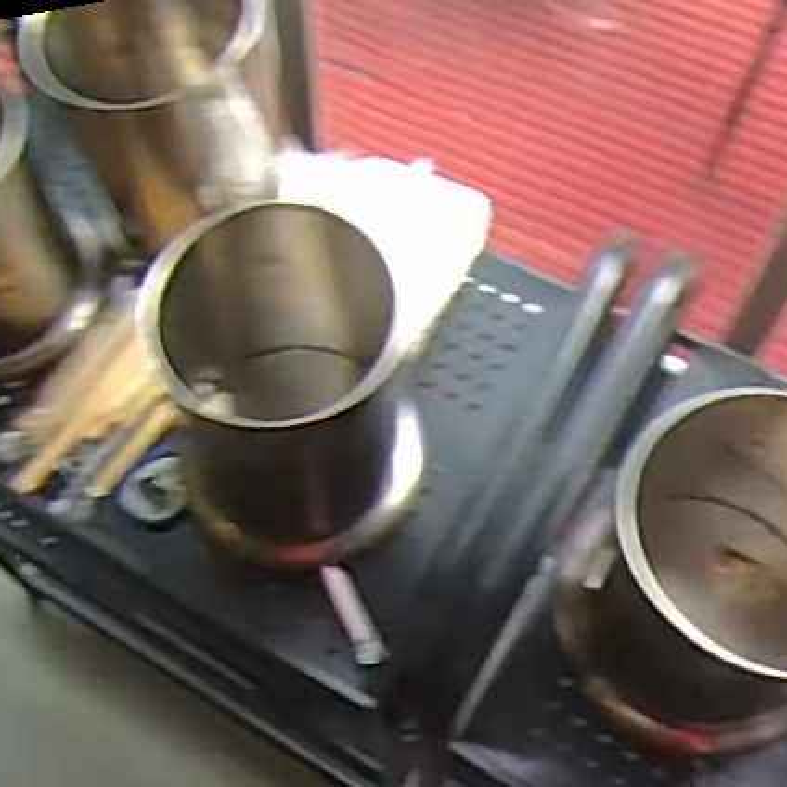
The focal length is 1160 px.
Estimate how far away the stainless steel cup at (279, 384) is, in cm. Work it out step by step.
Endpoints: (240, 206), (337, 560)
Actual size ≈ 20.4 cm
Apparent size = sqrt((337 - 240)^2 + (560 - 206)^2) = 367 px
Distance = focal length * actual size / apparent size = 1160 * 20.4 / 367 = 64.5 cm
